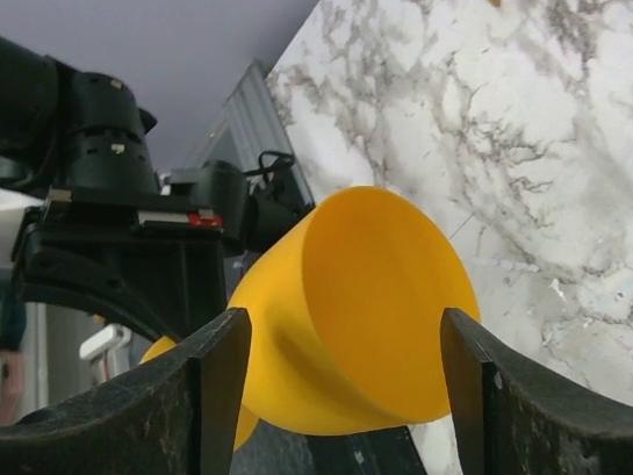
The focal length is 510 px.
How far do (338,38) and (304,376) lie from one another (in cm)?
53.1

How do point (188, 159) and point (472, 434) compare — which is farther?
point (188, 159)

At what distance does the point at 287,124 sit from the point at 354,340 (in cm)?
53.5

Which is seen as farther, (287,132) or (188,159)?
(188,159)

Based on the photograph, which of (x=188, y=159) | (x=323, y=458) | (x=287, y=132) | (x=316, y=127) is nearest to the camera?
(x=323, y=458)

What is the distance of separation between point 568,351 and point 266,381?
0.253 metres

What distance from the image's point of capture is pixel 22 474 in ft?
0.171

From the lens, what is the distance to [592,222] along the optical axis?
0.336 metres

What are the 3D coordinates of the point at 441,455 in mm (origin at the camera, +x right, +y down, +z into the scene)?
(102, 177, 395)

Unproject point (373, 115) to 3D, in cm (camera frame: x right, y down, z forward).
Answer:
(6.2, -12.9, 53.6)

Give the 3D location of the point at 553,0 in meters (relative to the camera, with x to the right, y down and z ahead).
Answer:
(0.191, -0.191, 0.391)

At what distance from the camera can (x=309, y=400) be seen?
0.533ft

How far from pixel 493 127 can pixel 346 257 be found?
11.72 inches

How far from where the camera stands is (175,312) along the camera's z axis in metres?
0.289

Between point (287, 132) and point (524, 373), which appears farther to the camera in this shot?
point (287, 132)

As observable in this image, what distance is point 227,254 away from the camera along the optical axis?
1.725ft

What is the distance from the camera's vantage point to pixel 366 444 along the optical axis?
45.8 centimetres

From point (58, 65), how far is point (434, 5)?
0.344 meters

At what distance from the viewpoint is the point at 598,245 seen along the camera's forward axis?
330 mm

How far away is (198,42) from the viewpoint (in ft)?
2.328

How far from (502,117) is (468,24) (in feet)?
0.350

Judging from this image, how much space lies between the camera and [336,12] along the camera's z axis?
624mm

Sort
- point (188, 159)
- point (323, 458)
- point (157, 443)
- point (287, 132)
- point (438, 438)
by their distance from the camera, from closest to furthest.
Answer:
point (157, 443), point (438, 438), point (323, 458), point (287, 132), point (188, 159)
